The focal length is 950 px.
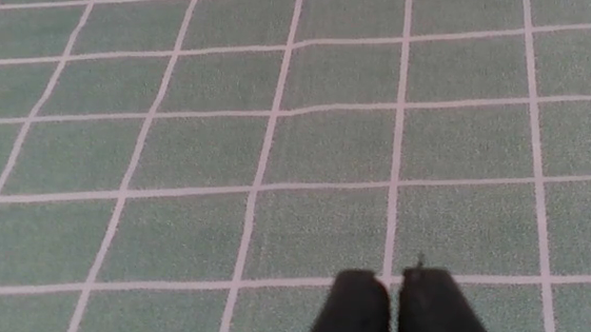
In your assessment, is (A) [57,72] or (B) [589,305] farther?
(A) [57,72]

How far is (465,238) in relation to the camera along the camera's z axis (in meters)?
0.33

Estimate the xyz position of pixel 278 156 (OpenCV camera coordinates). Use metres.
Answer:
(-0.007, -0.004, 0.377)

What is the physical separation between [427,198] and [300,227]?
0.155ft

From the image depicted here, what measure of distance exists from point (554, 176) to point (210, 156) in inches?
5.35

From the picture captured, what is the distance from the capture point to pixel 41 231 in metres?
0.37

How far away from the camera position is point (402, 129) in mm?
373

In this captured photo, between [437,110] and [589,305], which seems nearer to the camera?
[589,305]

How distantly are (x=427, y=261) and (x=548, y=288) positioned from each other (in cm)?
4.2

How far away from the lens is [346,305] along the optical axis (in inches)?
4.11

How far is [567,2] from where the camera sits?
404 millimetres

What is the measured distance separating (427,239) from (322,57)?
0.12 metres

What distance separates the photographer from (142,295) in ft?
1.12

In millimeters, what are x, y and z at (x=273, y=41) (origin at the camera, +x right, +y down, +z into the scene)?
(-10, -56, 428)

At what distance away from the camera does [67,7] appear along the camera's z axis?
1.573ft

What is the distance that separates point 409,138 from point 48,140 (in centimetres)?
15.4

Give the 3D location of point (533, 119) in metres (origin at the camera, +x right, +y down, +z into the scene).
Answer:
(0.092, -0.018, 0.360)

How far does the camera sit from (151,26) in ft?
1.49

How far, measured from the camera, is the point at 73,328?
0.34 m

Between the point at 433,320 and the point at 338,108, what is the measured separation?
29.2 centimetres
